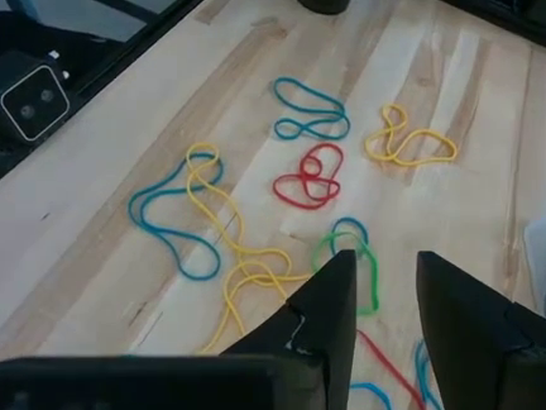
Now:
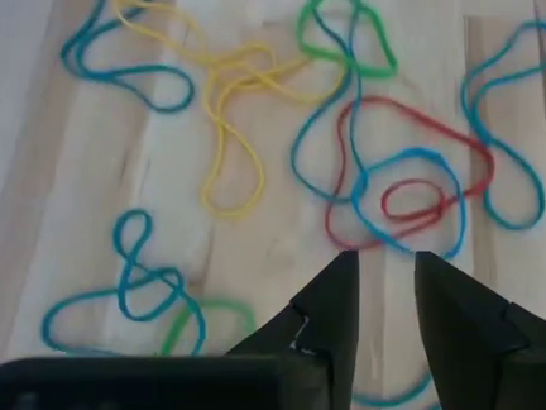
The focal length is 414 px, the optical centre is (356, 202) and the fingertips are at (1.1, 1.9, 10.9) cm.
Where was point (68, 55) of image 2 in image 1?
[135, 201]
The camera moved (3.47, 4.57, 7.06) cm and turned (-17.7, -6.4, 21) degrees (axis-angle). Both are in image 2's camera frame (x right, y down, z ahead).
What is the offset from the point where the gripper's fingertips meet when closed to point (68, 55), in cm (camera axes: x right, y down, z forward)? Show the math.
In image 1: (135, 201)
Lens distortion: small
Without the rotation = (135, 201) rotated by (17.7, 6.4, -21) degrees = (178, 146)
Disparity in x = 178 - 68 = 110 px
Pixels from centre = 178 - 356 = -178 px
Depth = (focal length × move right - pixels from centre × move ahead) / disparity = (414 × 3.47 - (-178) × 7.06) / 110 = (1436.58 - (-1256.68)) / 110 = 2693.26 / 110 = 24.5 cm
Right of the camera ≈ -17.3 cm
Down from the camera ≈ -8.9 cm
From the fingertips = (right, down, depth) - fingertips = (-17.3, -8.9, 24.5) - (1.1, 1.9, 10.9) = (-18.4, -10.8, 13.6) cm
If I closed now, would that point be between the fingertips? no
